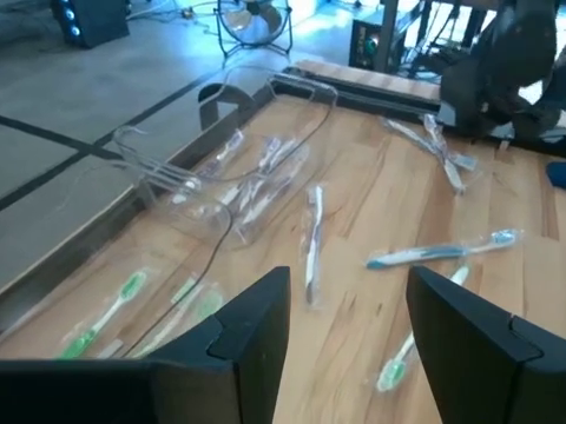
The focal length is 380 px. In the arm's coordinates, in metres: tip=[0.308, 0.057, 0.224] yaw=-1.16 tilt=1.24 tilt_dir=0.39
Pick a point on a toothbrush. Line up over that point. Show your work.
Toothbrush: at (502, 239)
Spot straight below the gripper: below the image
Gap right in the image ≈ 0.221 m
Gap up in the image ≈ 0.270 m
Image right, in the arm's axes = (cos(yaw), sin(yaw)) = (cos(-1.16), sin(-1.16)) = (0.399, -0.917)
Image up, in the arm's axes = (-sin(yaw), cos(yaw)) = (0.917, 0.399)
Move = gap right × image right + gap up × image up = 0.221 × (0.399, -0.917) + 0.270 × (0.917, 0.399) = (0.336, -0.095) m
Target = tip + move = (0.308, 0.057) + (0.336, -0.095) = (0.644, -0.038) m
Length of the move = √(0.336² + (-0.095)²) = 0.349 m
Lined up before moving (within 0.02 m)? 0.349 ≥ 0.02, so no
